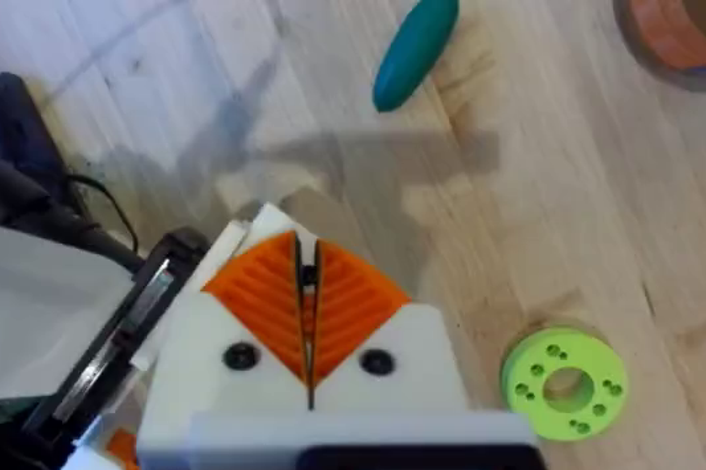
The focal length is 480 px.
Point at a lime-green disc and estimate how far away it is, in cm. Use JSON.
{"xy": [570, 412], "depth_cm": 37.0}
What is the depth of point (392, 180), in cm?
37.0
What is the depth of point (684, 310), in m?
0.371
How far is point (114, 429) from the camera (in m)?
0.231
